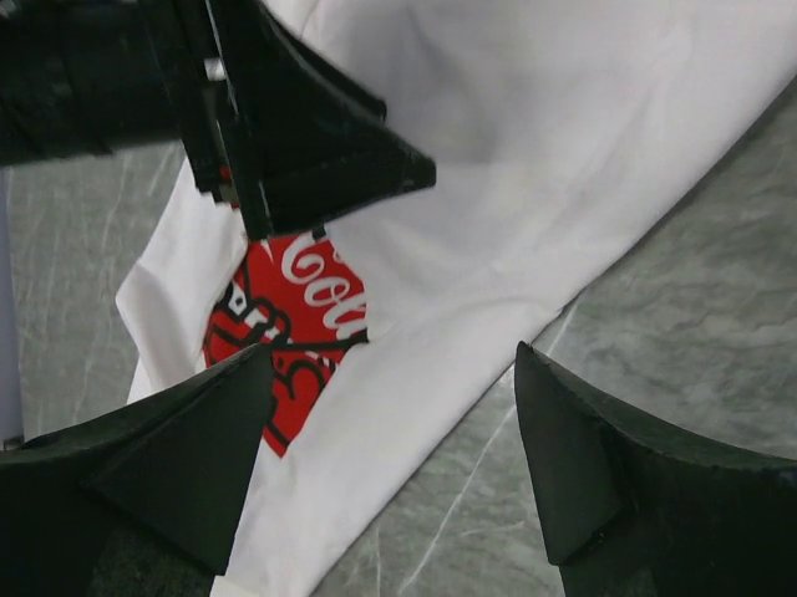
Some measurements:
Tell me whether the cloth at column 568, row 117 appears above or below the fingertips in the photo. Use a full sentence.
In the photo, the cloth at column 568, row 117 is above the fingertips.
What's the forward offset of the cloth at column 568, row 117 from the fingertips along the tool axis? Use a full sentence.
The cloth at column 568, row 117 lies ahead of the gripper tips, along the gripper axis, by 14.6 centimetres.
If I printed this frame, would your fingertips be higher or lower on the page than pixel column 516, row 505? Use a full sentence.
The fingertips are higher in the frame.
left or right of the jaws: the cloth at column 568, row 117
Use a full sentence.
To reach the cloth at column 568, row 117, the hand has to go right.
